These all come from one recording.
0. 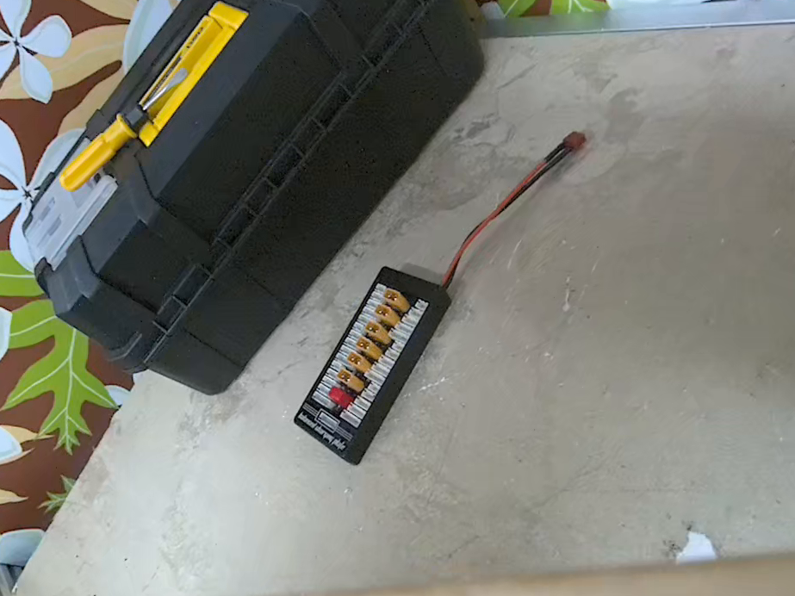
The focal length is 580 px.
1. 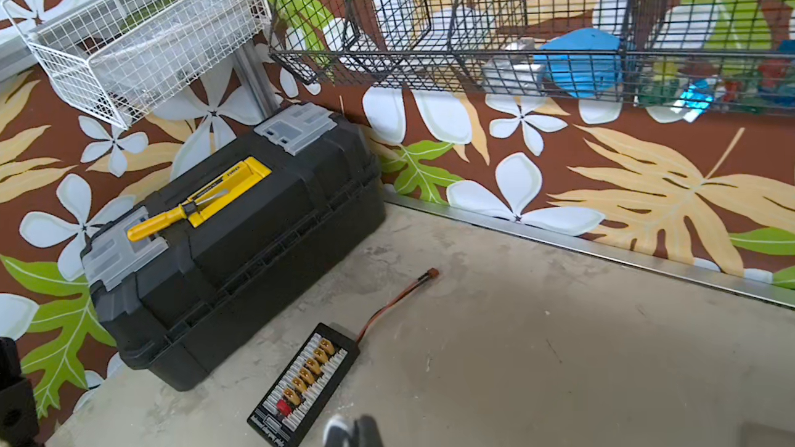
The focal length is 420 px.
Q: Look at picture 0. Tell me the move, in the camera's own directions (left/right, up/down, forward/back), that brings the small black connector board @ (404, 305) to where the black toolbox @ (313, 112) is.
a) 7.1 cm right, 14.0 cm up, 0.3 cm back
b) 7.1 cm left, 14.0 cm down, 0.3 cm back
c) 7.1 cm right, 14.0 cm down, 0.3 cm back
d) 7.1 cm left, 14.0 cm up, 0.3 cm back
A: d) 7.1 cm left, 14.0 cm up, 0.3 cm back
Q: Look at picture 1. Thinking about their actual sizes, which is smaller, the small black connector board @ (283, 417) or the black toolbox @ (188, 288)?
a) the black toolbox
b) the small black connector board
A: b) the small black connector board
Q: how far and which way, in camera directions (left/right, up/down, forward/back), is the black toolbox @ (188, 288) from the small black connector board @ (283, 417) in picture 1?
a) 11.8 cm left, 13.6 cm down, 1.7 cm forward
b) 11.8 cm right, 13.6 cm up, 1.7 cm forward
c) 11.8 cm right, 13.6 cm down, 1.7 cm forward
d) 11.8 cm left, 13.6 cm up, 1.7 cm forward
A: d) 11.8 cm left, 13.6 cm up, 1.7 cm forward
